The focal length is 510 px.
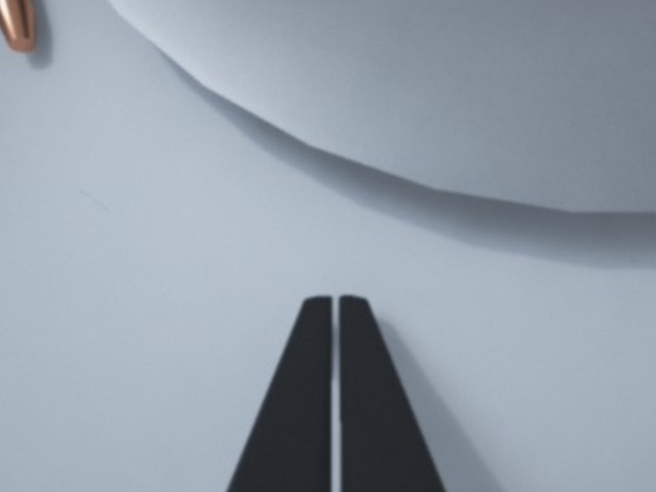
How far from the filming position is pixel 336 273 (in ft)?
0.339

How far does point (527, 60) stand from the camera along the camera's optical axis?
9.2 centimetres

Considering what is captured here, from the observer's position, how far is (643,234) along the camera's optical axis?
96 millimetres

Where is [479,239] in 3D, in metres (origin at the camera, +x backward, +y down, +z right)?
(-0.100, -0.001, 0.030)

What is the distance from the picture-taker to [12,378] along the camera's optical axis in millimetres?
110

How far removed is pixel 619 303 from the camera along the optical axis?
9.6 cm

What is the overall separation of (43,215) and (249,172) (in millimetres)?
46

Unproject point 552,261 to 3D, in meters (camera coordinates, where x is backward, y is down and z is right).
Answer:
(-0.098, 0.003, 0.044)

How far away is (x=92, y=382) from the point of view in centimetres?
10.8

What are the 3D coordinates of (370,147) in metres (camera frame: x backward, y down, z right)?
(-0.091, -0.018, 0.008)

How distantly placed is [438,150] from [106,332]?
0.252 feet

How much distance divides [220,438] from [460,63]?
3.37 inches

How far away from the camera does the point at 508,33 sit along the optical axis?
94 mm

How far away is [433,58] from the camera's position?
94 millimetres

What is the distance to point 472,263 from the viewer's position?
0.328 feet
